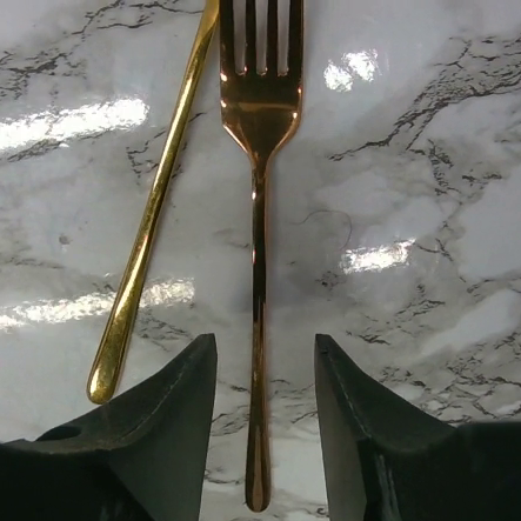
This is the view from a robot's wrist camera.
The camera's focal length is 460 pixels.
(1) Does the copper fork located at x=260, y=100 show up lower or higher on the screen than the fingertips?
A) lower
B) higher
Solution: B
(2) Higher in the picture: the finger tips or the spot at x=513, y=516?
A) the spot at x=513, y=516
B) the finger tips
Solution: B
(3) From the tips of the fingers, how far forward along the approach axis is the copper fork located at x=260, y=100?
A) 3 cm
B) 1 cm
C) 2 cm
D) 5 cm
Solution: D
